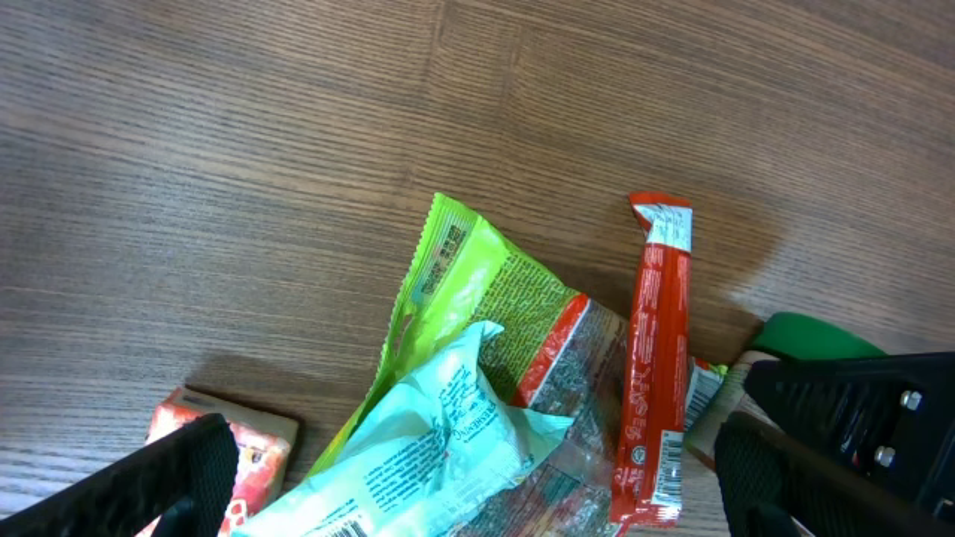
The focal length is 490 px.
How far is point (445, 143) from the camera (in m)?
0.220
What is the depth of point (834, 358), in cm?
19.2
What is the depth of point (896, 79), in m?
0.271
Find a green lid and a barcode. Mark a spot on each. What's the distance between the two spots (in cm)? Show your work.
Green lid: at (797, 336), depth ~ 21.8 cm
Barcode: at (667, 485), depth ~ 20.9 cm
Offset across the image ~ 8.9 cm
Depth offset = 21.8 - 20.9 = 0.9 cm
Distance = sqrt(offset across the image**2 + depth offset**2) = sqrt(8.9**2 + 0.9**2) = 8.9 cm
